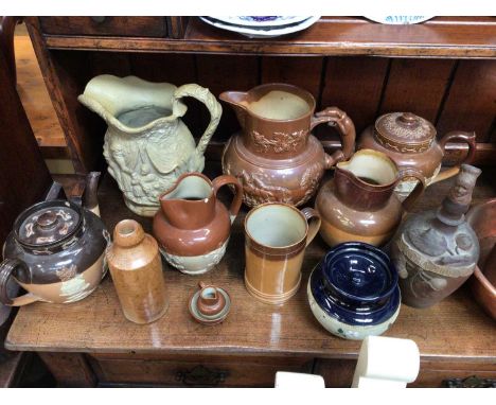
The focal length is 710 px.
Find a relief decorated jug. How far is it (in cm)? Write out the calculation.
Pixel: (148, 135)
Edge pixels: (129, 76), (156, 211)
Size in pixels = sqrt((156 - 129)^2 + (211 - 76)^2) = 138 px
True size: about 24.8 cm
Depth = focal length * true size / size in pixels = 710 * 24.8 / 138 = 127.6 cm
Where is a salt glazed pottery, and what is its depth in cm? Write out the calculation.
Pixel: (438, 246)
Edge pixels: (411, 305), (472, 166)
Size in pixels = sqrt((472 - 411)^2 + (305 - 166)^2) = 152 px
True size: about 24.5 cm
Depth = focal length * true size / size in pixels = 710 * 24.5 / 152 = 114.4 cm
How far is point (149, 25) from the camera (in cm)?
112.2
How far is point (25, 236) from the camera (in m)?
1.15
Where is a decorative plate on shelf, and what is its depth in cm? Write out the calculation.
Pixel: (262, 29)
Edge pixels: (199, 17), (316, 21)
Size in pixels = sqrt((316 - 199)^2 + (21 - 17)^2) = 117 px
True size: about 18.5 cm
Depth = focal length * true size / size in pixels = 710 * 18.5 / 117 = 112.3 cm
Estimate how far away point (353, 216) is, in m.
1.23
